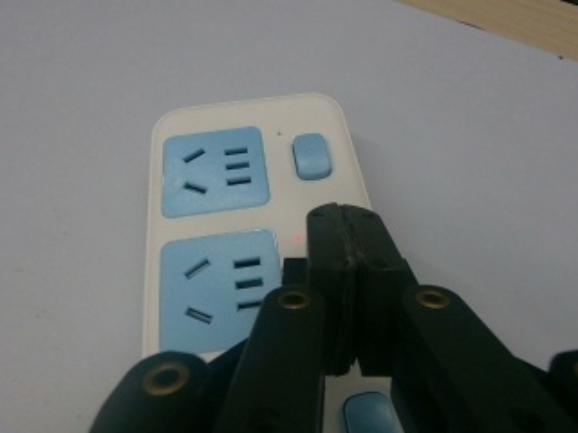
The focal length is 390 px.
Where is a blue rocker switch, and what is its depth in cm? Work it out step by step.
Position in the image: (311, 156)
Edges: (295, 159), (329, 154)
Size in the image = sqrt((329 - 295)**2 + (159 - 154)**2) = 34 px
Real size ~ 1.2 cm
Depth = focal length * real size / size in the image = 390 * 1.2 / 34 = 13.8 cm
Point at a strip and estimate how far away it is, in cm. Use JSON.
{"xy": [212, 170], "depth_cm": 13.2}
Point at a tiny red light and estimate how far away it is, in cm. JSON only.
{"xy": [279, 134], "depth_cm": 14.1}
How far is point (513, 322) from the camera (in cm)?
13.5
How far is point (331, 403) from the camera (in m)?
0.09
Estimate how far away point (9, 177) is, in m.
0.17
